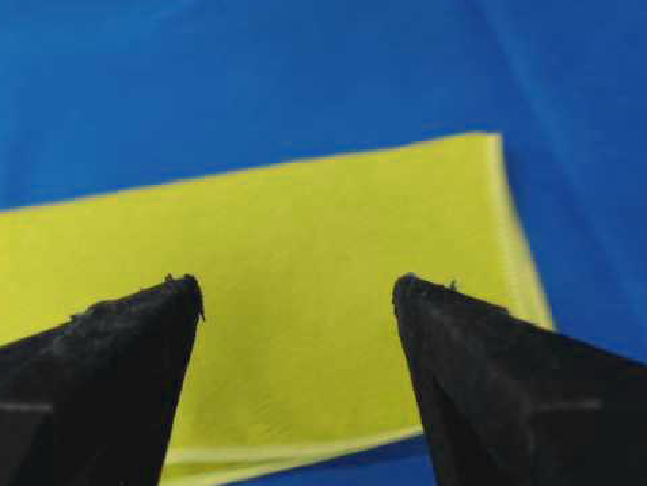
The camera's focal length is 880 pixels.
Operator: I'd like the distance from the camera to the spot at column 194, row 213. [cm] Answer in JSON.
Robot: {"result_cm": 40.1}
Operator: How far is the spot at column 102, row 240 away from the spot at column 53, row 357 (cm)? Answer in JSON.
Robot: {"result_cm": 29.5}
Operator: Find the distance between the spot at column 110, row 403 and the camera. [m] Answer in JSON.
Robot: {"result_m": 0.104}
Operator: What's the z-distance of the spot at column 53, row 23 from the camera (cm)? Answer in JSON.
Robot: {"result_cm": 50.2}
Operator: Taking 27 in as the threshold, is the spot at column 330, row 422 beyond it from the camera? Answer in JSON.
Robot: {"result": false}
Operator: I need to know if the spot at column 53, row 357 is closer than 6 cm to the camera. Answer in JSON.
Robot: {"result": false}
